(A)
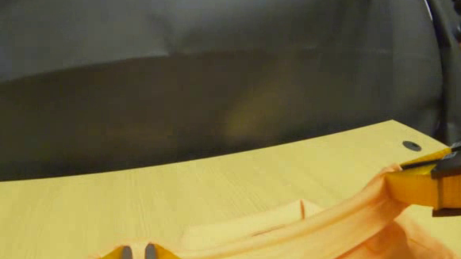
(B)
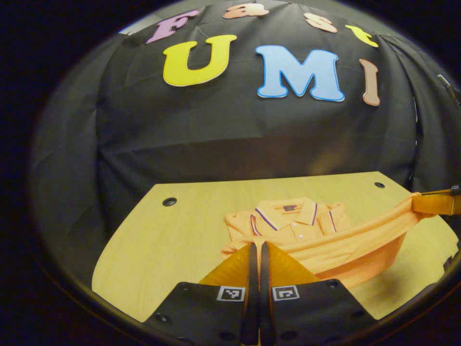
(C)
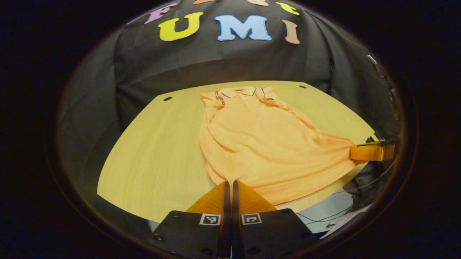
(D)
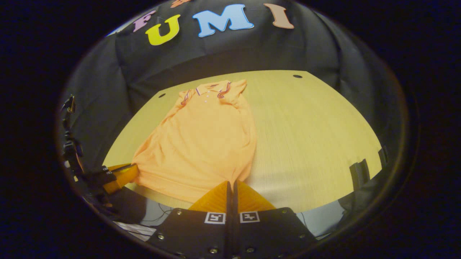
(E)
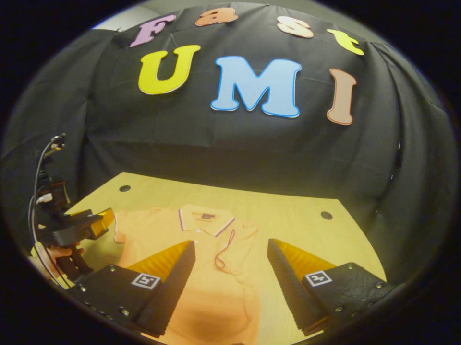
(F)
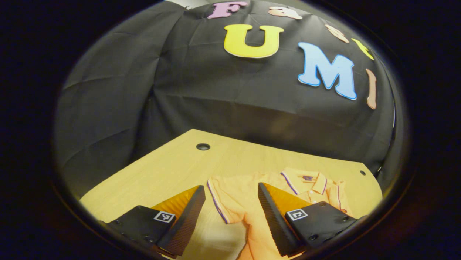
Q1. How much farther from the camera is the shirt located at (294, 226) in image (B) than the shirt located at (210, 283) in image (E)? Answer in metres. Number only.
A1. 0.105

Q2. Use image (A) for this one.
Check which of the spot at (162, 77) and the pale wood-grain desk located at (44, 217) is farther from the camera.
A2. spot at (162, 77)

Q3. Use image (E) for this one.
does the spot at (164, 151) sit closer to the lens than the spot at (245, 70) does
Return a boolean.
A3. false

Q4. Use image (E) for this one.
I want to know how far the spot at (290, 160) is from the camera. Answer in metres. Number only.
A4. 0.613

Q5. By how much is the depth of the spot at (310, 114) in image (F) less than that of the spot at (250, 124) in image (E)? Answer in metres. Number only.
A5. 0.157

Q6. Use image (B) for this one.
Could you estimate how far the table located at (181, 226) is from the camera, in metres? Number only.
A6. 0.412

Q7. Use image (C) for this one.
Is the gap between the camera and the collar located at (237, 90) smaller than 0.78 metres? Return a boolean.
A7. true

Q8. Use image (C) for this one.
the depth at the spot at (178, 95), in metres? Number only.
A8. 0.633

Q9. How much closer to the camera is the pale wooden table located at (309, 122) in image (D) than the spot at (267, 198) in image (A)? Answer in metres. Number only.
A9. 0.073

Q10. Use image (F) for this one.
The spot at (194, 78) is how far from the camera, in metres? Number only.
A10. 0.500

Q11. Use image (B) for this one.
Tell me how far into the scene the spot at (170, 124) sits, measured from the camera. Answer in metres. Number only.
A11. 0.590

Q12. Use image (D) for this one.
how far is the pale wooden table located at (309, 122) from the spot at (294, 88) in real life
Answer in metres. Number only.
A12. 0.237

